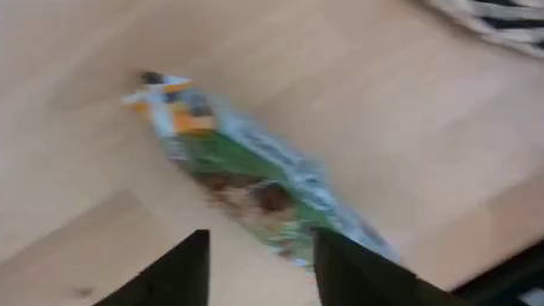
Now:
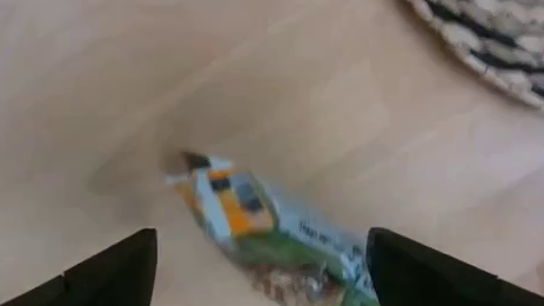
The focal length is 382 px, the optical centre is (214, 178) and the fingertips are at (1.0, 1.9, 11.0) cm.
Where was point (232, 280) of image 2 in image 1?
[189, 194]
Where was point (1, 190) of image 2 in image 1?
out of view
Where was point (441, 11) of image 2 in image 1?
out of view
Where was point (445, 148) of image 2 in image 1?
[399, 79]
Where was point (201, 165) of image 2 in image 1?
[157, 86]
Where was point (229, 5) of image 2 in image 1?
out of view
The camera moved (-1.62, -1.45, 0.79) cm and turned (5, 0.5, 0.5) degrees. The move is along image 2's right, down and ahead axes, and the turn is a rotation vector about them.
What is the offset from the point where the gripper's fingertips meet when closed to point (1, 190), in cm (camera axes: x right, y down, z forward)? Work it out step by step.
Same point in image 1: out of view, so can't triangulate
Estimated depth ≈ 11.0 cm
Right of the camera = (x - centre x) · depth / focal length = (1 - 214) · 11.0 / 382 = -6.1 cm
Down from the camera = (y - centre y) · depth / focal length = (190 - 178) · 11.0 / 382 = 0.3 cm
Offset = (right, down, depth) - fingertips = (-6.1, 0.3, 11.0) - (1.0, 1.9, 11.0) = (-7.1, -1.6, 0.0) cm
Would the fingertips close on that exact spot? no
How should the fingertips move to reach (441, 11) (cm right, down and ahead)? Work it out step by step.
Same point in image 1: out of view, so can't triangulate
Estimated depth ≈ 11.0 cm
Right of the camera = (x - centre x) · depth / focal length = (441 - 214) · 11.0 / 382 = 6.5 cm
Down from the camera = (y - centre y) · depth / focal length = (11 - 178) · 11.0 / 382 = -4.8 cm
Offset = (right, down, depth) - fingertips = (6.5, -4.8, 11.0) - (1.0, 1.9, 11.0) = (5.5, -6.7, 0.0) cm
Would the fingertips close on that exact spot? no
